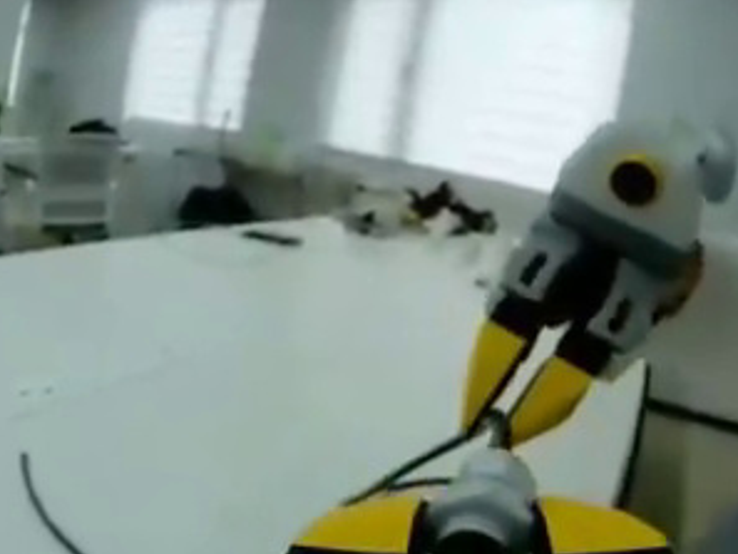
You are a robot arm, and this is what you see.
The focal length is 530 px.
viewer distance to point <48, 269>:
37.3 inches
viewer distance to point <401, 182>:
110.0 inches
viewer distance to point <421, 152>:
107.1 inches
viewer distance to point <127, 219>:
105.5 inches
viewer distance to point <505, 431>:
7.6 inches
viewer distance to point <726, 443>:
80.6 inches
